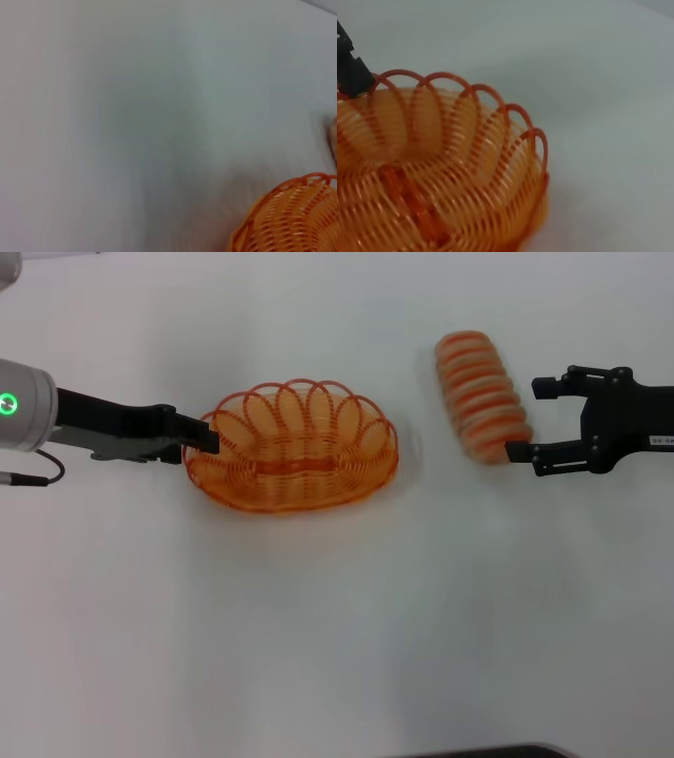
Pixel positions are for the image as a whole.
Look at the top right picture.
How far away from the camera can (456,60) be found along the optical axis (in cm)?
54.9

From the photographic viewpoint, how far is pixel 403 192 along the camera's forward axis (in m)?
0.381

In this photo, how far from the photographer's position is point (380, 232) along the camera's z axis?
36.1 cm

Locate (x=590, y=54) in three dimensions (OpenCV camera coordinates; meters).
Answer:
(0.071, -0.060, 0.548)

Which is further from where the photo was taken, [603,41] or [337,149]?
[603,41]

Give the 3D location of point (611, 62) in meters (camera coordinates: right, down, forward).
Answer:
(0.087, -0.052, 0.535)

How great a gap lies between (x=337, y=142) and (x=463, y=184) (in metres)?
0.083

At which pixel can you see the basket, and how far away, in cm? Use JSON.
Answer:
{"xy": [407, 189], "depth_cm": 38.3}

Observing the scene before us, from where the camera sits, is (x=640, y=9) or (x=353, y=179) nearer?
(x=353, y=179)

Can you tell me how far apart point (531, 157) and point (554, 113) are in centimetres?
11.9

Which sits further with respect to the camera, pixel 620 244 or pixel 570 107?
pixel 570 107

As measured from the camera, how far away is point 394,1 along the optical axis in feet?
2.191

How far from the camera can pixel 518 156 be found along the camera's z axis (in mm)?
369

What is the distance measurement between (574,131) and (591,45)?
0.454 ft

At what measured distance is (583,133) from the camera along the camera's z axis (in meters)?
0.447

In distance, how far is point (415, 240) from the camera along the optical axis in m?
0.355

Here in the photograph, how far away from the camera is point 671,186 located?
1.298 ft

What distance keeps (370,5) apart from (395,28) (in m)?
0.068
